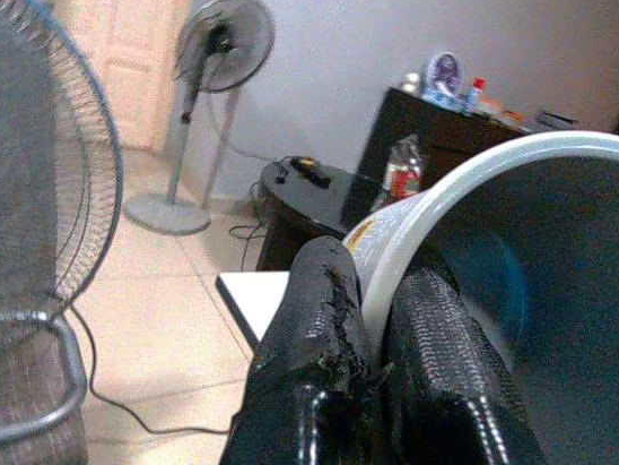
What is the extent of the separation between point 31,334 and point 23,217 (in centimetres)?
16.1

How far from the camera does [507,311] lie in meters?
0.135

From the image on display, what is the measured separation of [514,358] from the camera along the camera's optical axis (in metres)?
0.136

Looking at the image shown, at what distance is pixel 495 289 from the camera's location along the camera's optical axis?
0.133m

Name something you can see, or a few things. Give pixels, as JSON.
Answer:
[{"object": "bowl", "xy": [554, 287]}]

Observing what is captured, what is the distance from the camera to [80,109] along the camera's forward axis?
1.761ft

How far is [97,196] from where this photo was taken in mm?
574

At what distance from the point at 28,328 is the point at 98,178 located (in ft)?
0.689

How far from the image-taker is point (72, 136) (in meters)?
0.542

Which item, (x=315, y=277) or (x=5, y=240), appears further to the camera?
(x=5, y=240)

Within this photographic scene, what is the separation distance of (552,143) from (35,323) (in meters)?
0.660

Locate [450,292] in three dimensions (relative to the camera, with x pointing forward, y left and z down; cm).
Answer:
(6.8, -2.1, 0.9)

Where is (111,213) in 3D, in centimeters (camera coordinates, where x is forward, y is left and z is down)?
(58.5, 24.6, -2.4)

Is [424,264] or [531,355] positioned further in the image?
[531,355]

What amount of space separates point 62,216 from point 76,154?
7.8 cm

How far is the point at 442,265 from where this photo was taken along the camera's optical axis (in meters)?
0.073

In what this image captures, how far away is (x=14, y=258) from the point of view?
54.7 cm
